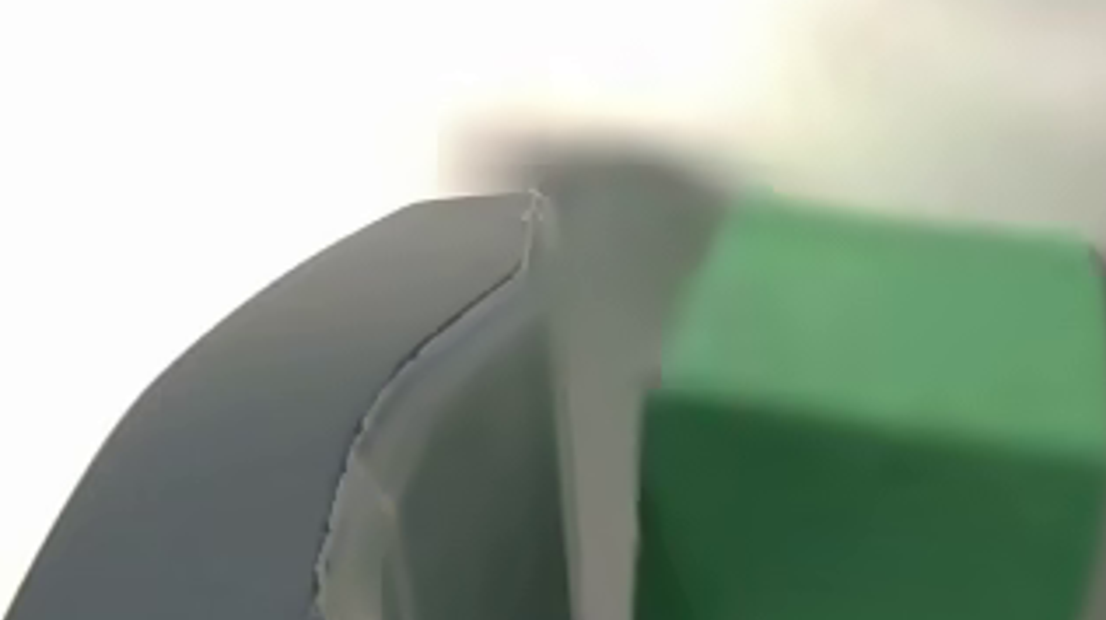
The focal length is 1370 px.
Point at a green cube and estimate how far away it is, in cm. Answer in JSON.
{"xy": [880, 418], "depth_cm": 11.0}
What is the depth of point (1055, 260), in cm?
13.6
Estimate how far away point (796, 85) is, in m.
0.141
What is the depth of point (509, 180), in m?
0.157
